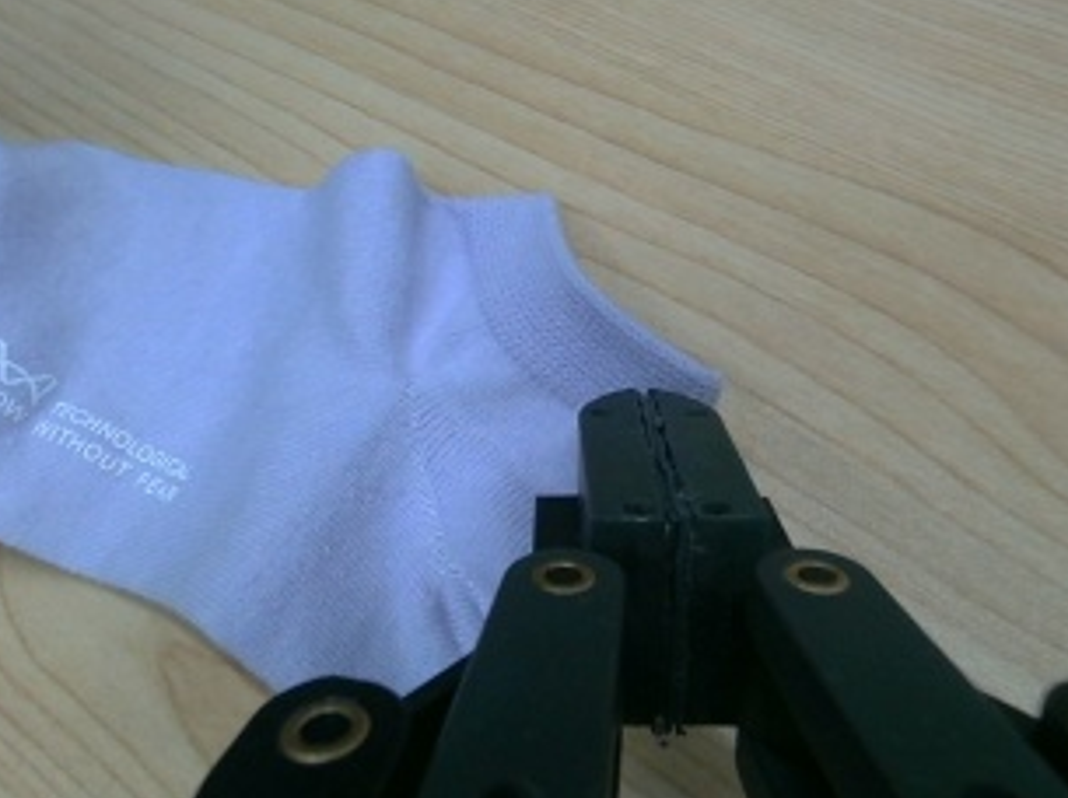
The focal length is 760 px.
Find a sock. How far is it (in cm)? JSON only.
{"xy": [229, 383], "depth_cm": 11.8}
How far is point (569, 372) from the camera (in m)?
0.100
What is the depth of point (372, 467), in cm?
9.5
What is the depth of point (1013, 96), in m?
0.146
